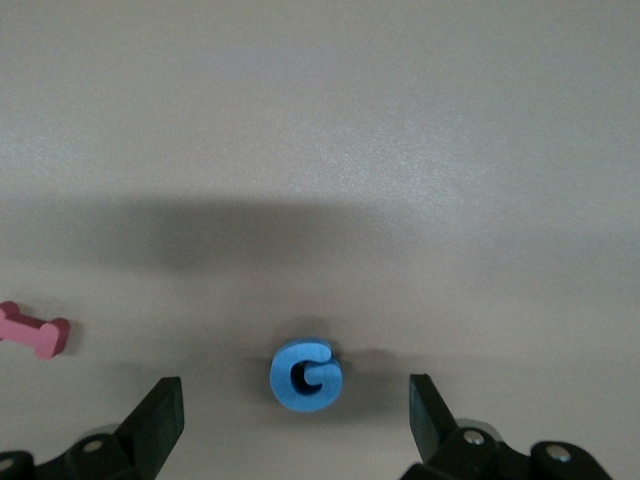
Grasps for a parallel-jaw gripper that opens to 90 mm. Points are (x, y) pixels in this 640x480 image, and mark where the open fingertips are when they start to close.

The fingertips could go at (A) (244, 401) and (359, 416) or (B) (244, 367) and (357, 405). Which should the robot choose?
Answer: B

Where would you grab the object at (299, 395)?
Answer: [[246, 366], [364, 376]]

